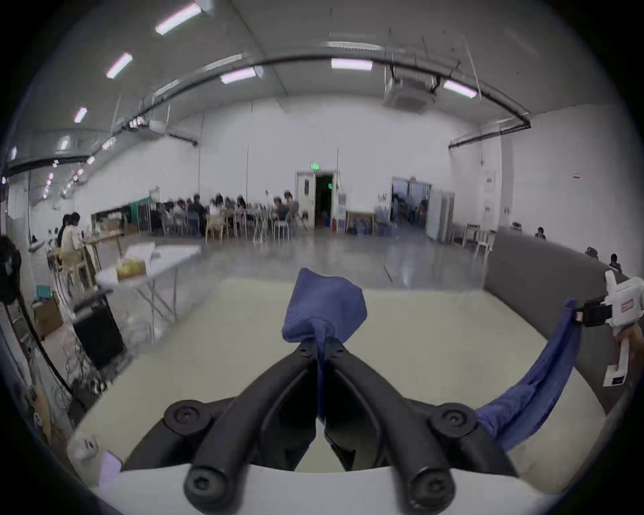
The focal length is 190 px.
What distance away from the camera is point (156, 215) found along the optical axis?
540.4 cm

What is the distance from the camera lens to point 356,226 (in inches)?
252.35

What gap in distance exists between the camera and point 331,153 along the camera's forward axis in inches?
249.36

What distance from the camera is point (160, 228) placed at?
220.36 inches

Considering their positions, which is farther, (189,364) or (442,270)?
(442,270)

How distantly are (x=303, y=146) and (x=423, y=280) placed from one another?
6.235 metres

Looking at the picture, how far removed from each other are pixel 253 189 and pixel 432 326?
7.526 meters

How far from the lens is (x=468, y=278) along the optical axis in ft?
9.158

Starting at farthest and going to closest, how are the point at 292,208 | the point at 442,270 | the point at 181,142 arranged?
the point at 181,142 > the point at 292,208 > the point at 442,270

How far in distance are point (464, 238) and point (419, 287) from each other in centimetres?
475.3

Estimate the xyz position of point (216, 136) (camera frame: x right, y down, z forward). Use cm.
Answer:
(-446.9, -516.4, 618.9)

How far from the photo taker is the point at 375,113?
5.687 m

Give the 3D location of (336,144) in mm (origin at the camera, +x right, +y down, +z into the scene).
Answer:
(536, -4223, 6210)

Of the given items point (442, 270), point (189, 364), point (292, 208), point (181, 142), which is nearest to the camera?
point (189, 364)

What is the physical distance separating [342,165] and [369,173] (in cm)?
105.3

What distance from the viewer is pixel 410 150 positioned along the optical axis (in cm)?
604.9

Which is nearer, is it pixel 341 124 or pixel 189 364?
pixel 189 364

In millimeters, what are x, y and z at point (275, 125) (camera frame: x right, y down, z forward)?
(-1779, -5141, 6055)

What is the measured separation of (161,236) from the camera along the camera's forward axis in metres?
5.225

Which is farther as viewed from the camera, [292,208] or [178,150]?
[178,150]

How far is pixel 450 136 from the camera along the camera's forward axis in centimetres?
560.6

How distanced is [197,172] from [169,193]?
1.971m

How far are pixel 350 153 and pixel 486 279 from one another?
6.554m
